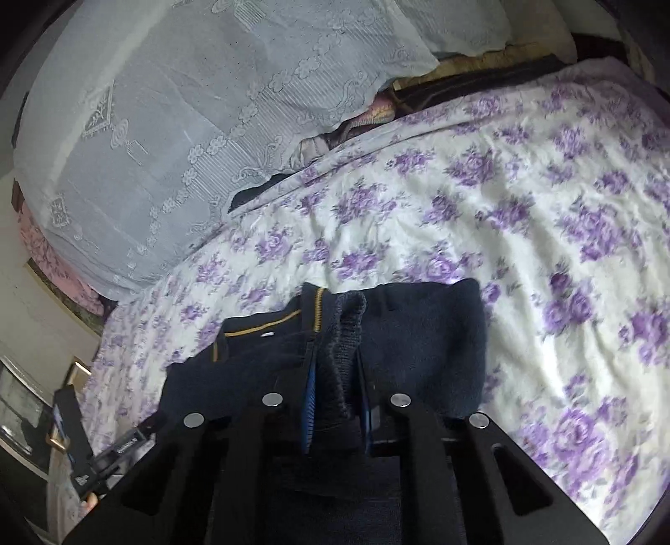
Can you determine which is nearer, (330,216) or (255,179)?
(330,216)

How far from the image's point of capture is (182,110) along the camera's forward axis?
0.41m

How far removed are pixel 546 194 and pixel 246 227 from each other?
1.540 feet

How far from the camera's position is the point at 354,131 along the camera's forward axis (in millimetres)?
458

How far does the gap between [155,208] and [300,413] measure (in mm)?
758

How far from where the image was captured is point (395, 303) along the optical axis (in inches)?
7.16

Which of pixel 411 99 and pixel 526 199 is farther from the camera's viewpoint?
pixel 411 99

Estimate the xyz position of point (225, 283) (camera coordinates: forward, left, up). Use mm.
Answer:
(416, 192, 4)

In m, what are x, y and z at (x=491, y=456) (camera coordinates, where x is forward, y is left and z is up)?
(0.048, -0.041, -0.045)

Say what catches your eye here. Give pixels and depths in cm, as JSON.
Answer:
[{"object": "sweater", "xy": [419, 326], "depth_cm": 16.0}]

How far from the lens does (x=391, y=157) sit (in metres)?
0.32

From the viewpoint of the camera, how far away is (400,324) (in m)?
0.17

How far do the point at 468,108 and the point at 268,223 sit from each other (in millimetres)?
368

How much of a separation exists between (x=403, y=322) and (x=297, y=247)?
0.22m

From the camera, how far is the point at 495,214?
0.643 feet

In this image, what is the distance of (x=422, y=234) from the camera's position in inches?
9.29

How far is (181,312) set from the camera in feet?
1.33

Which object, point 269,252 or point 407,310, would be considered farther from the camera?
point 269,252
